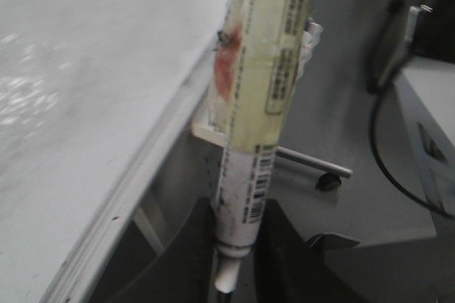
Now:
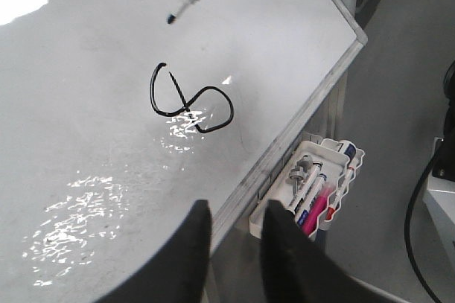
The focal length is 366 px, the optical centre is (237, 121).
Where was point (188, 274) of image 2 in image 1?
on the gripper
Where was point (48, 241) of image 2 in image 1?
out of view
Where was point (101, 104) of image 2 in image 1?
out of view
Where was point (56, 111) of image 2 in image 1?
out of view
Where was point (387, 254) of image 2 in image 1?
[322, 126]
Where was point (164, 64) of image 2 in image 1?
out of view
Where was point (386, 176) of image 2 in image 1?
[324, 50]
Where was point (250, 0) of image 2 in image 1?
out of view
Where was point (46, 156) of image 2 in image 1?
out of view
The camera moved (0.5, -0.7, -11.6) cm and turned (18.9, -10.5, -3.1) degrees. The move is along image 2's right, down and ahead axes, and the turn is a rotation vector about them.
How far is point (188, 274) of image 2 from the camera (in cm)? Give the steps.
Same point in image 1: it moves with the camera, so can't triangulate
Depth by eye ≈ 7.3 cm
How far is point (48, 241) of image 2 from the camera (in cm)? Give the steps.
Same point in image 1: out of view, so can't triangulate
Depth by eye ≈ 25.3 cm
